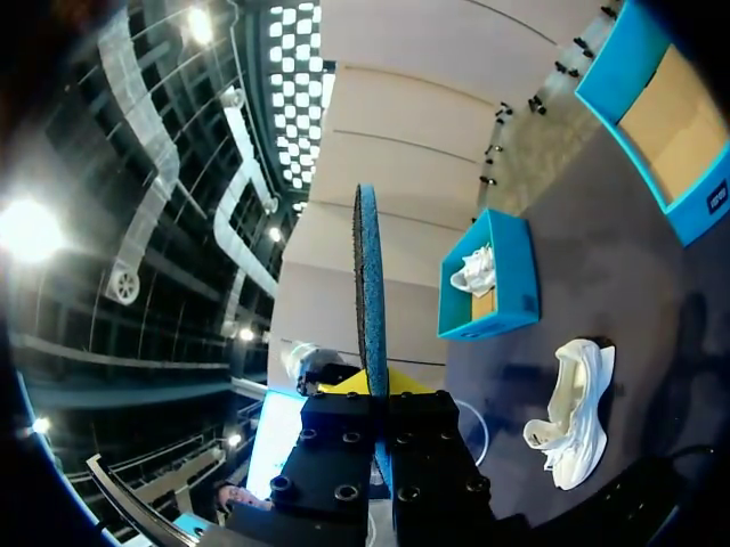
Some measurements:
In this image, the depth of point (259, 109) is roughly 392.3 centimetres.
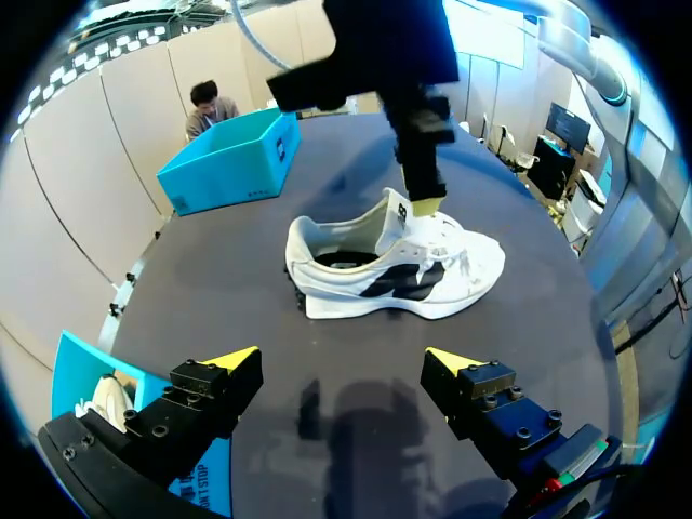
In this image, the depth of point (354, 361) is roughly 24.8 centimetres.
